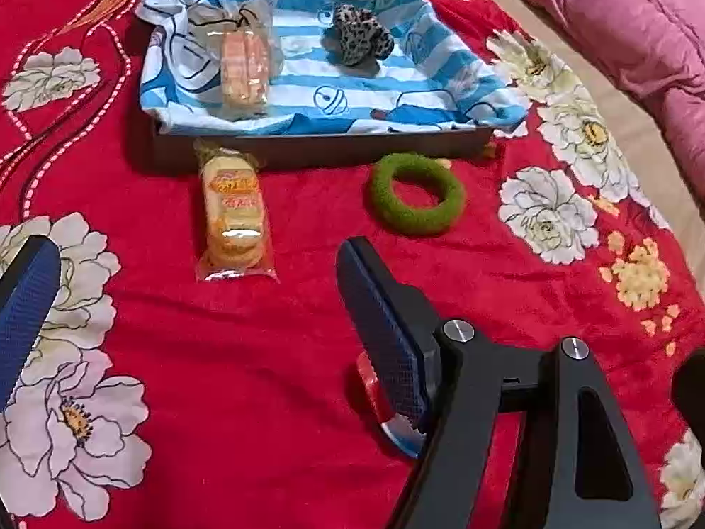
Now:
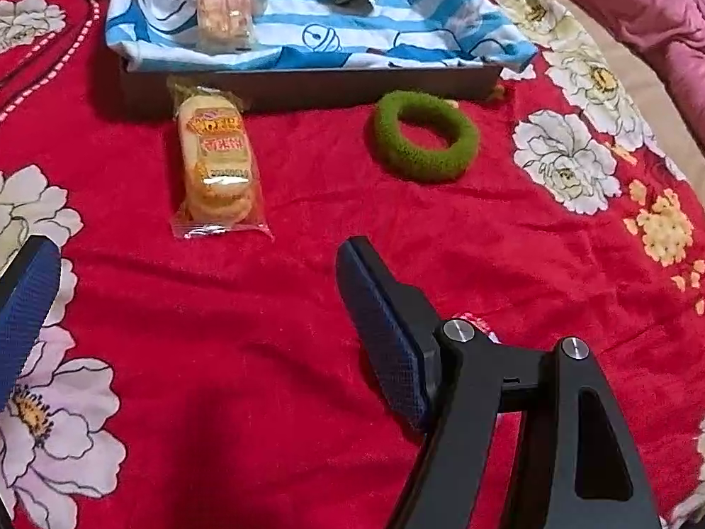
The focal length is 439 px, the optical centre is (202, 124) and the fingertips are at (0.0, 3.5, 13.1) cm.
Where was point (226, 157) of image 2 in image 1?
[242, 214]
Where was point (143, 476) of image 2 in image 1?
[165, 472]
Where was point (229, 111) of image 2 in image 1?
[247, 172]
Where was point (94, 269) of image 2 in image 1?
[130, 305]
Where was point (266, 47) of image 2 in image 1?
[281, 110]
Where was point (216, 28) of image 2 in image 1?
[237, 96]
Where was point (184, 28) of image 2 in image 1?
[208, 87]
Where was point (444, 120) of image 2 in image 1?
[435, 180]
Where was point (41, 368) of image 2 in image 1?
[85, 383]
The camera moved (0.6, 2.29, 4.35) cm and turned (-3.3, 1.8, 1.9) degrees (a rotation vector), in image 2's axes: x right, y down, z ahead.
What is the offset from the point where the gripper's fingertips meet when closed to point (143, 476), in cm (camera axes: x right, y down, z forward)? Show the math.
Same point in image 1: (165, 472)
Lens distortion: too large to triangulate
Depth ≈ 13.7 cm
Right of the camera ≈ -2.4 cm
Down from the camera ≈ 14.6 cm
From the fingertips = (right, down, depth) − fingertips = (-2.4, 14.6, 13.7) − (0.0, 3.5, 13.1) = (-2.4, 11.1, 0.6) cm
Between the fingers? no
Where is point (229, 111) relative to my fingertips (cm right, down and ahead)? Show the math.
Same point in image 1: (247, 172)
Lens distortion: small
Corrected for the turn = (247, 172) rotated by (3.3, -1.8, -1.9) degrees = (234, 145)
Shift in y = 145 − 111 = 34 px
Pixels from centre = 145 − 124 = 21 px
Depth = (focal length × move down − pixels from centre × move ahead) ÷ shift = (439 × 2.29 − 21 × 4.35) ÷ 34 = (1005.31 − 91.35) ÷ 34 = 913.96 ÷ 34 = 26.9 cm
Right of the camera = (x − centre x) × depth ÷ focal length = (229 − 202) × 26.9 ÷ 439 = 1.7 cm
Down from the camera = (y − centre y) × depth ÷ focal length = (111 − 124) × 26.9 ÷ 439 = -0.8 cm
From the fingertips = (right, down, depth) − fingertips = (1.7, -0.8, 26.9) − (0.0, 3.5, 13.1) = (1.7, -4.3, 13.8) cm
Between the fingers? no
